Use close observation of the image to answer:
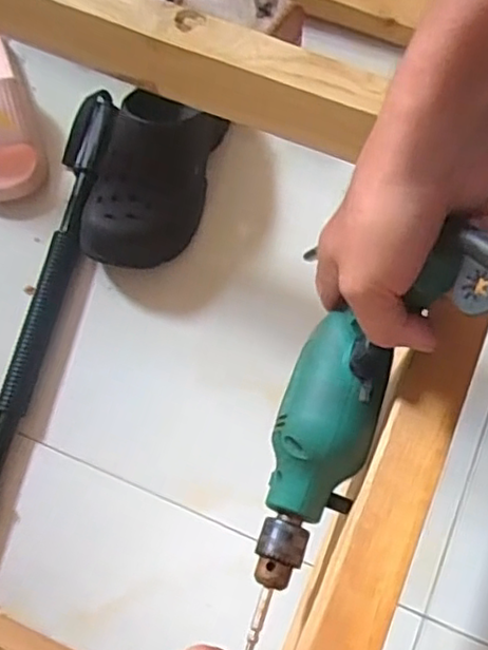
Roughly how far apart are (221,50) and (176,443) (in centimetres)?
36.6

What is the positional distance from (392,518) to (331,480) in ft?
0.147

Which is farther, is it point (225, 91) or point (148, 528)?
point (148, 528)

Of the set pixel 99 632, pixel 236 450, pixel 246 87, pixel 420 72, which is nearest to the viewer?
pixel 420 72

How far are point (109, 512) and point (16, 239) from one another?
314mm

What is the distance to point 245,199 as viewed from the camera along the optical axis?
0.746 meters

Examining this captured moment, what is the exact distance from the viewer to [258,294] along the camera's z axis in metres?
0.724

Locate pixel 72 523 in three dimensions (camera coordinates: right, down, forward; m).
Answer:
(-0.164, 0.190, 0.635)

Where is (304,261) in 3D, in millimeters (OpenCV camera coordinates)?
(65, -68, 729)

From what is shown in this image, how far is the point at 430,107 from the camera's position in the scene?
0.294m

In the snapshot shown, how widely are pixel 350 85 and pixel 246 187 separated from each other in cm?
26.7

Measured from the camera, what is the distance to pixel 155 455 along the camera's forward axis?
26.11 inches

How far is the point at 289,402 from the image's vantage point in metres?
0.425

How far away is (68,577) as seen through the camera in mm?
615

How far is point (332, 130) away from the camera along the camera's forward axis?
1.696ft

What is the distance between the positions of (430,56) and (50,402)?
0.512 m

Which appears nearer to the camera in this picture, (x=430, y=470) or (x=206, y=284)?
(x=430, y=470)

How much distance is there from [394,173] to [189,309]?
42.7 centimetres

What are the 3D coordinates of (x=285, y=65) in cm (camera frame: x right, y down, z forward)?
(3.0, -18.7, 49.4)

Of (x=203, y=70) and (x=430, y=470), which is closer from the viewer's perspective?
(x=430, y=470)

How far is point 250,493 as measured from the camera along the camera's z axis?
650mm

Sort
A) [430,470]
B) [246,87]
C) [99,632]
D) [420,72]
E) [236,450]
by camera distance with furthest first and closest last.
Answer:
[236,450] → [99,632] → [246,87] → [430,470] → [420,72]

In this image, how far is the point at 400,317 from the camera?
349mm
